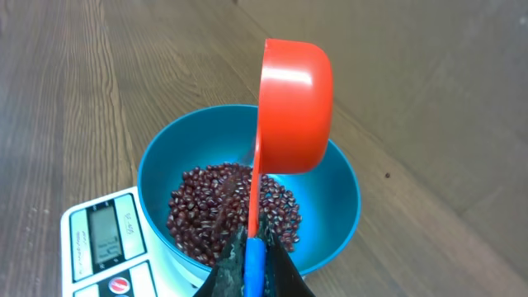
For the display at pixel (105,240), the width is 0.9 in.
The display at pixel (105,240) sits 9.1 in from the camera.
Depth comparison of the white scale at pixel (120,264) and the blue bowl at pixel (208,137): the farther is the blue bowl.
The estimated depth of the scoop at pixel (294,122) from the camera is 3.9 in.
